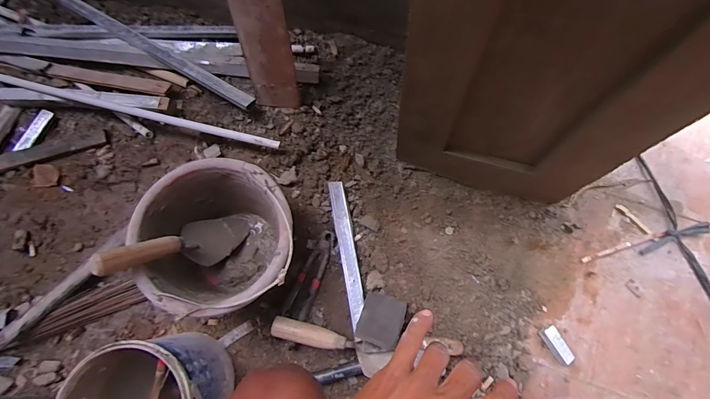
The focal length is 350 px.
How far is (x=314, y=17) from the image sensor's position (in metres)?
0.749

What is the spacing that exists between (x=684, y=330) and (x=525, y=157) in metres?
0.466

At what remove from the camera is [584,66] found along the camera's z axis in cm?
40.2

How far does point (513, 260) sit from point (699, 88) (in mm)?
430

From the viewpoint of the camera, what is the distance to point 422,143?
66.6 cm

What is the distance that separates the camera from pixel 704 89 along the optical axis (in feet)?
1.224

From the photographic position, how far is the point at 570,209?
76.1 cm

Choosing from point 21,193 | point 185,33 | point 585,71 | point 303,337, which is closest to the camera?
point 585,71

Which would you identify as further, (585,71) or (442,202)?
(442,202)

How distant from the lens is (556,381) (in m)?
0.655

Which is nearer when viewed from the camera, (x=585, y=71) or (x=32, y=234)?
(x=585, y=71)

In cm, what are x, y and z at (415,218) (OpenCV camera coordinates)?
(12.9, 4.0, 74.8)

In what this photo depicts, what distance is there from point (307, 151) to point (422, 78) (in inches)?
12.03

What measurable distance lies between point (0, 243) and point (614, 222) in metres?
1.264

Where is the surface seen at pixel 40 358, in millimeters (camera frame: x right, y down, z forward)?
(-578, 293, 642)

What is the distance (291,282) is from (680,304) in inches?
30.12

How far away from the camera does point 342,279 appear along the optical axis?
64.9 centimetres

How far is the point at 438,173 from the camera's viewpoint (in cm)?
75.7

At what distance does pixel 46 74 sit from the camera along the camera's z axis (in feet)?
2.576

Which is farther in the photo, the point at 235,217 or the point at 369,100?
the point at 369,100

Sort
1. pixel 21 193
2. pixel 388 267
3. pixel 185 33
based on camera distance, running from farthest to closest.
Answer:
pixel 185 33 → pixel 21 193 → pixel 388 267

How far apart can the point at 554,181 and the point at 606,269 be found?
0.770 ft

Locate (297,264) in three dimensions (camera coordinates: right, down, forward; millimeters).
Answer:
(-110, 125, 667)
